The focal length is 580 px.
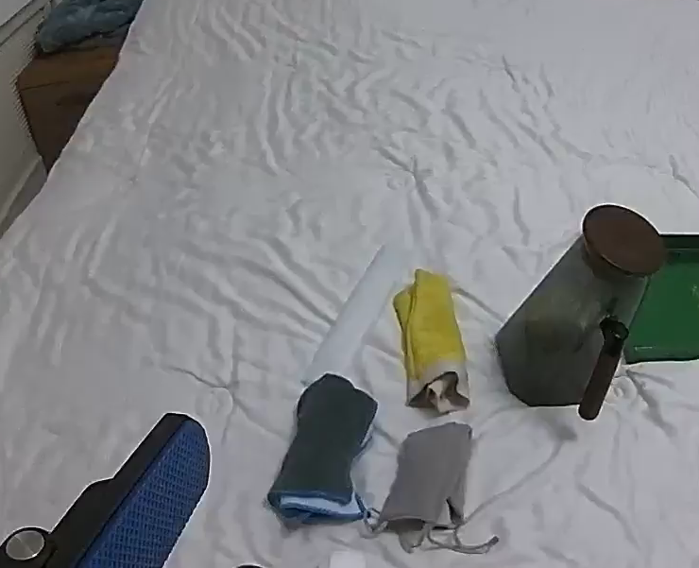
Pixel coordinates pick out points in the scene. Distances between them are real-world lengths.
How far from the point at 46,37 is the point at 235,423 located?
1395 mm

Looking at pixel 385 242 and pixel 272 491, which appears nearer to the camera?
pixel 272 491

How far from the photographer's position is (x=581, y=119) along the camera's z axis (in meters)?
0.921

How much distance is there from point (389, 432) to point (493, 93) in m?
0.679

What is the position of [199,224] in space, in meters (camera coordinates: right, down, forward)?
(-0.194, -0.074, 0.734)

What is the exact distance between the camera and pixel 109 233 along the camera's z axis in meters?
0.727

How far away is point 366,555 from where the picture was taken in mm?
448

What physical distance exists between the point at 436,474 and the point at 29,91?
148.1cm

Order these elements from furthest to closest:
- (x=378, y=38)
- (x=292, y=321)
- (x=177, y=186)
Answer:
(x=378, y=38)
(x=177, y=186)
(x=292, y=321)

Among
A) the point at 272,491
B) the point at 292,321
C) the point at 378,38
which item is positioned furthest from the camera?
the point at 378,38

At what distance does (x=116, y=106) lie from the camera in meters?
0.964

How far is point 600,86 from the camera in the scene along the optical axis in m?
1.002

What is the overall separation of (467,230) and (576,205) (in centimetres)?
17.3

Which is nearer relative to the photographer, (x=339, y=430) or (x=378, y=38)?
(x=339, y=430)

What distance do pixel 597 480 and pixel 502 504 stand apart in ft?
0.305

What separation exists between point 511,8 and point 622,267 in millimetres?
979

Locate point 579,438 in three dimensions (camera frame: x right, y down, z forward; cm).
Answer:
(21.4, 15.0, 51.1)

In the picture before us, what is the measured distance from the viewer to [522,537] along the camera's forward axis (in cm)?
44.9

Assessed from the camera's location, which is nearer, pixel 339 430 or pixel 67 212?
pixel 339 430

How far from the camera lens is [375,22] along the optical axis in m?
1.111

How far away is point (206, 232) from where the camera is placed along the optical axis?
28.36 inches

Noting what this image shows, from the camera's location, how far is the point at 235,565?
443 millimetres

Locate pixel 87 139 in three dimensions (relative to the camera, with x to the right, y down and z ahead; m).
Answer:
(-0.451, -0.233, 0.897)
